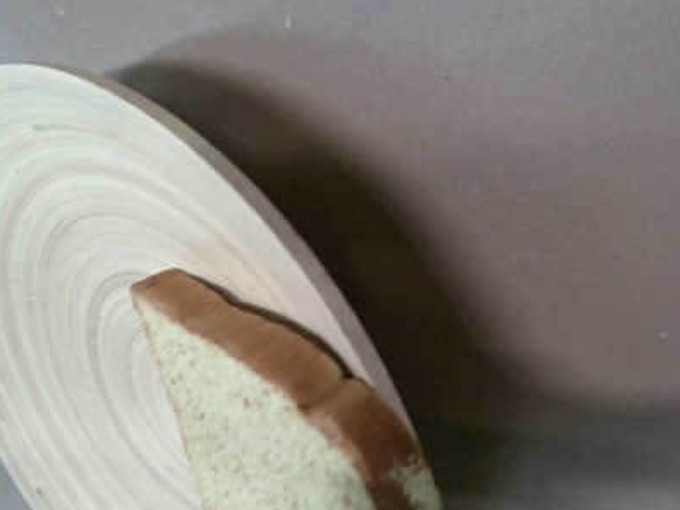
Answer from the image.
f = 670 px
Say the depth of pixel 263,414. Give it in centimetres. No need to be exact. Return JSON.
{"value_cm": 20}

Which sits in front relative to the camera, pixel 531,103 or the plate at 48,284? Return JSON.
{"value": "pixel 531,103"}

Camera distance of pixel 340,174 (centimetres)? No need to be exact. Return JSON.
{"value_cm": 21}

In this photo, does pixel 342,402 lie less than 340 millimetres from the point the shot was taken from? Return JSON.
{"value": true}

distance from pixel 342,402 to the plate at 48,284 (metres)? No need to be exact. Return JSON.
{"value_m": 0.20}

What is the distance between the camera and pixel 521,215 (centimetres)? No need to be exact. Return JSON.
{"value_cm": 18}

